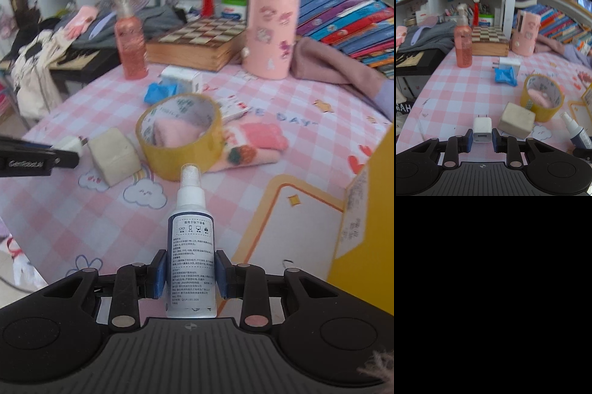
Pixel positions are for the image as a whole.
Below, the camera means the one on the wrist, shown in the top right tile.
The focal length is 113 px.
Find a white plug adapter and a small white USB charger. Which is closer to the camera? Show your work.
White plug adapter: at (509, 62), depth ≈ 24.3 cm
Small white USB charger: at (482, 130), depth ≈ 13.3 cm
Compare the depths: 13.3 < 24.3
Answer: small white USB charger
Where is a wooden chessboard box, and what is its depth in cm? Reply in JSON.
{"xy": [489, 42], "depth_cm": 30.5}
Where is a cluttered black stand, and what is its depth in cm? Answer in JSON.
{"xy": [412, 63], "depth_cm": 28.6}
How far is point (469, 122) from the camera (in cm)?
19.1
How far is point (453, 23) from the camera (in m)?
0.376
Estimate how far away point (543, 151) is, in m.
0.075
